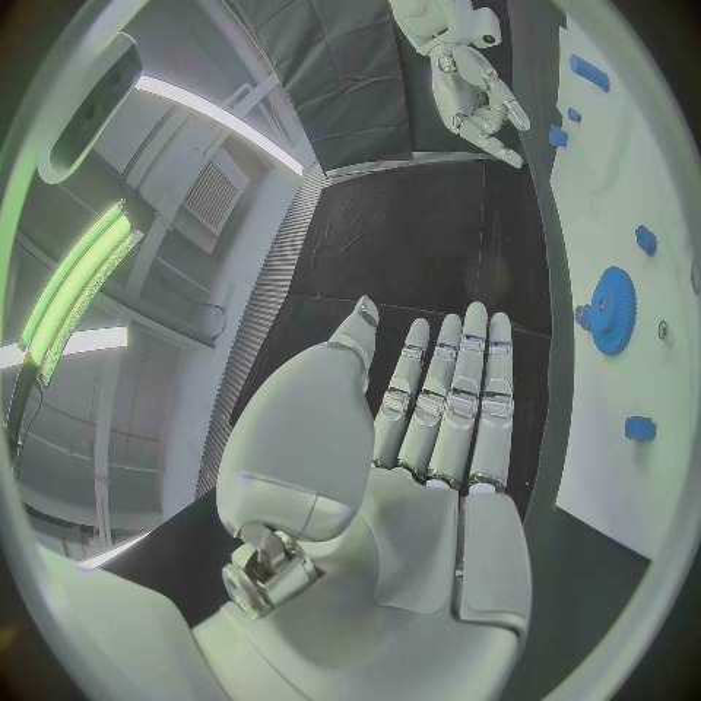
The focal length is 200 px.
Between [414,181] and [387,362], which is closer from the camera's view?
[387,362]

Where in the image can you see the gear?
[611,310]

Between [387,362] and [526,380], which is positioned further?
[387,362]

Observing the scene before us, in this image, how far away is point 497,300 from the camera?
0.594 m

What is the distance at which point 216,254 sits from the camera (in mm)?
1969

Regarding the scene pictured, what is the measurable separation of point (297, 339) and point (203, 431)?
4.149 ft

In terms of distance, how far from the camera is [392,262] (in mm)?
876

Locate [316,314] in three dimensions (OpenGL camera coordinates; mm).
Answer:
(-208, 160, -1062)

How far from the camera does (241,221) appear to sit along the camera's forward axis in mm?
2020

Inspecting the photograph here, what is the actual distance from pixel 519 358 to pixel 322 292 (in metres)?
0.958

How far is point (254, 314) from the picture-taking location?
1.459m

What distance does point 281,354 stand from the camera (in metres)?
1.135

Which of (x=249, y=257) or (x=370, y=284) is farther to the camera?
(x=249, y=257)

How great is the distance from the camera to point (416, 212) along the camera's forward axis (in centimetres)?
86.8

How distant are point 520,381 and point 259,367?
1363 millimetres

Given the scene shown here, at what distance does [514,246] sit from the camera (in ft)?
1.917

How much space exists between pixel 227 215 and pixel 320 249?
1.730 meters

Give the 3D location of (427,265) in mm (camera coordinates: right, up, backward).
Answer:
(309, 293, -776)
